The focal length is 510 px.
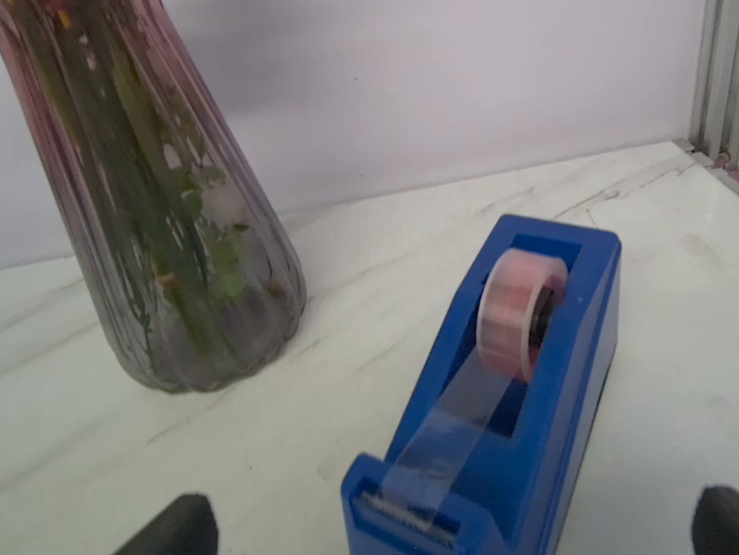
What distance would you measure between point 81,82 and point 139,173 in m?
0.038

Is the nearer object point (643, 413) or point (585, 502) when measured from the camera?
point (585, 502)

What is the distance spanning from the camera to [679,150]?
384mm

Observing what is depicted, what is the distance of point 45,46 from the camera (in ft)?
0.678

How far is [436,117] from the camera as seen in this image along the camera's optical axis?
41.7 centimetres

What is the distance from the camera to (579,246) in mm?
212

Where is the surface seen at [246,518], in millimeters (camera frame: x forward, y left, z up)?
(232, 48, -91)

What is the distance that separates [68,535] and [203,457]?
5.5 cm

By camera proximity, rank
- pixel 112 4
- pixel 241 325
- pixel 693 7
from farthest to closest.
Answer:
pixel 693 7
pixel 241 325
pixel 112 4

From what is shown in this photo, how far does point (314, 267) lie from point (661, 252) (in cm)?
22.8

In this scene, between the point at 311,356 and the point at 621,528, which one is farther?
the point at 311,356

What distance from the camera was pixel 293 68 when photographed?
0.393 metres

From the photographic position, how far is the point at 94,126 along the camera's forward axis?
221 mm

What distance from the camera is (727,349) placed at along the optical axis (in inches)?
9.19

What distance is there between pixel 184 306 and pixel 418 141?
0.794 ft

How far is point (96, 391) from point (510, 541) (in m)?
0.245

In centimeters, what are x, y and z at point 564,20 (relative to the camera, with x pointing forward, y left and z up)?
(37.7, -15.7, 19.3)

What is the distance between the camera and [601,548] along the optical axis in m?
0.185

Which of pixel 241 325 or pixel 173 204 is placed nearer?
pixel 173 204

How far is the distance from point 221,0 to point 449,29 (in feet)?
0.545

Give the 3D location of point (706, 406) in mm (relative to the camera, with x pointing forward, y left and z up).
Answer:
(215, -152, -54)

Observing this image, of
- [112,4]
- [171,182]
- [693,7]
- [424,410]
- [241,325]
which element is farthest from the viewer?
[693,7]

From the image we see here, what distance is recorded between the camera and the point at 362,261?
35.3 cm
